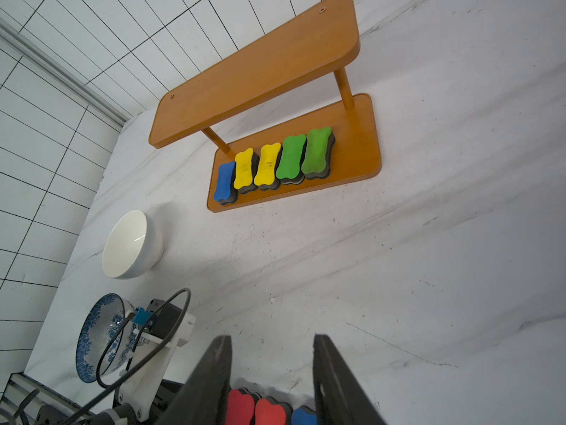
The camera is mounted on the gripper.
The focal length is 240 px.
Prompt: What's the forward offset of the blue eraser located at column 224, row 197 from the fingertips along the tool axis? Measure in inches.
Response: 11.9 inches

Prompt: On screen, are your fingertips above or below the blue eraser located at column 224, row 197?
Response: below

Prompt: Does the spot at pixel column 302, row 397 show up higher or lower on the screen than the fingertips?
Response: lower

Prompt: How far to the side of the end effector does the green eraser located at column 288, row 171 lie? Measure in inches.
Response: right: 0.9 inches

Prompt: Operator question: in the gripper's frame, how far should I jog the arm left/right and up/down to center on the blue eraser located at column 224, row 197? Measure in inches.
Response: left: 3.2 inches / down: 2.6 inches

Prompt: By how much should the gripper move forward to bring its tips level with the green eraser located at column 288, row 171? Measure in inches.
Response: 10.8 inches

